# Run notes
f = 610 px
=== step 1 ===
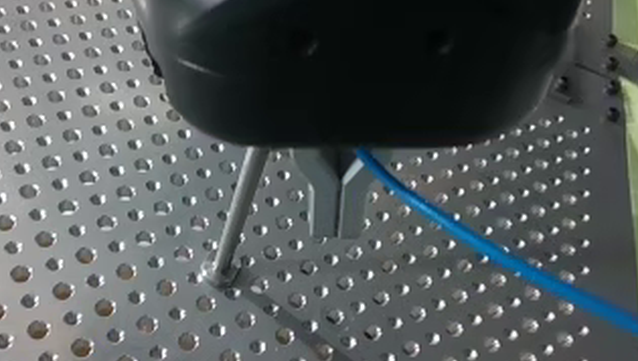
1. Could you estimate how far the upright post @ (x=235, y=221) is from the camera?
25.8 cm
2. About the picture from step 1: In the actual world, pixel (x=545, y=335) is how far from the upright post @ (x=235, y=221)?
18.0 cm
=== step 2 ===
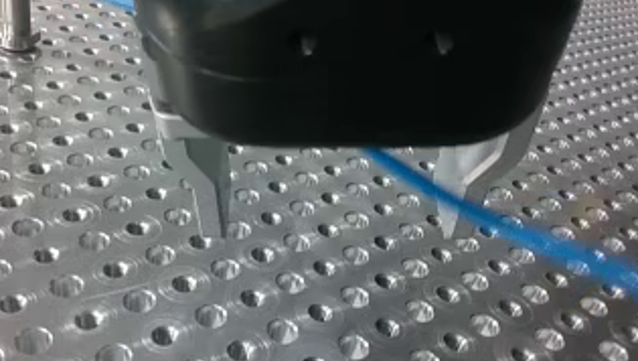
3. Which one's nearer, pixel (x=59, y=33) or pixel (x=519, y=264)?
pixel (x=519, y=264)
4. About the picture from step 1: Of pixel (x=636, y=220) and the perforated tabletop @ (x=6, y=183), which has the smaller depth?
the perforated tabletop @ (x=6, y=183)
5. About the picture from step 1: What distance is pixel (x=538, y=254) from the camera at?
35.9 cm
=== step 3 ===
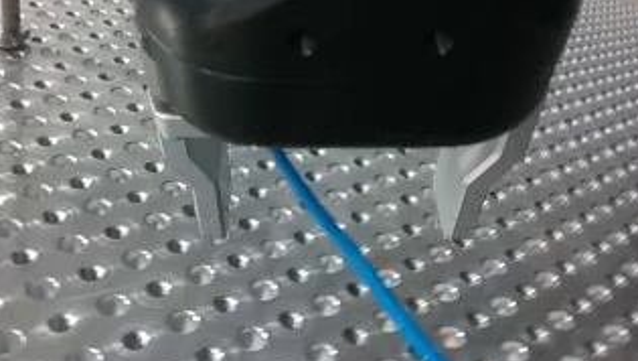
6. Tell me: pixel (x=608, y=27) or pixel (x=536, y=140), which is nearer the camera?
pixel (x=536, y=140)
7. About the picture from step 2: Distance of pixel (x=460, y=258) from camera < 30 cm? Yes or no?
yes
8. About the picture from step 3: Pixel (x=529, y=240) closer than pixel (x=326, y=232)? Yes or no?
no
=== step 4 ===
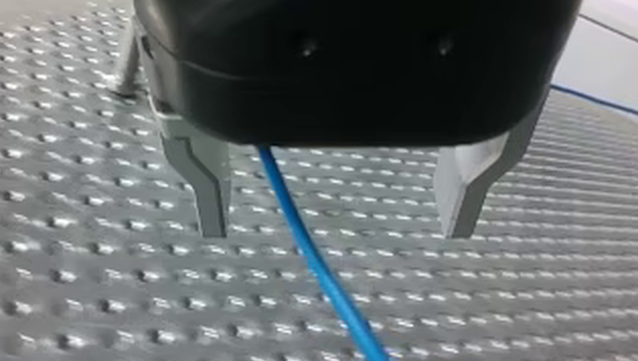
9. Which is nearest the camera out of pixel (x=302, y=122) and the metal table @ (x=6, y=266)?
pixel (x=302, y=122)
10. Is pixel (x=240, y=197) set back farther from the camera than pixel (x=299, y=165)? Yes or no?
no
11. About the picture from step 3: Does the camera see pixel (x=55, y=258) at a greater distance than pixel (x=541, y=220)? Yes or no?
no
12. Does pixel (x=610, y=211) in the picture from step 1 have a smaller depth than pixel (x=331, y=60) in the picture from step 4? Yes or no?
no
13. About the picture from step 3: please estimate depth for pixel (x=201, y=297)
18.0 cm
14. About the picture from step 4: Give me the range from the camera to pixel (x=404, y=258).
29.3 cm
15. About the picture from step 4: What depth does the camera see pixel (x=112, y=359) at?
18.3 cm
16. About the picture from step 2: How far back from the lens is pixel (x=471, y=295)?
19.8 cm
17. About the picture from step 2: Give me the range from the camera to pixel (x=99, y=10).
33.4 cm
